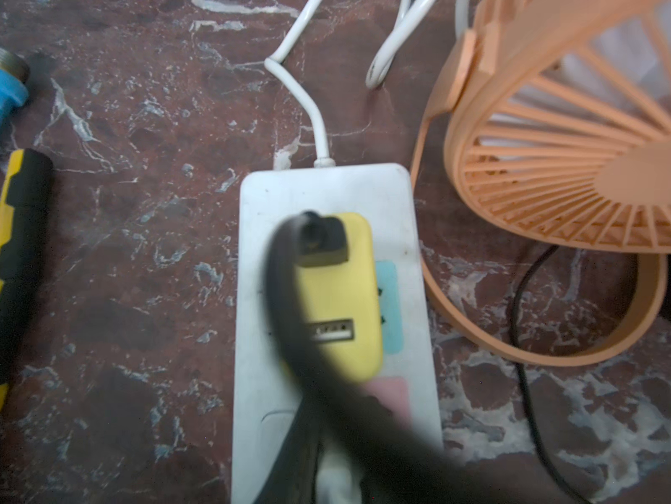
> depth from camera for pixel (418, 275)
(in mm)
118 mm
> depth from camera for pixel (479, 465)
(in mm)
133 mm
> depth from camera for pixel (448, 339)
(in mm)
147 mm
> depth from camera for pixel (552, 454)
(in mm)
134 mm
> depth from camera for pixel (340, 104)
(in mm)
182 mm
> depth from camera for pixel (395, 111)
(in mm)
181 mm
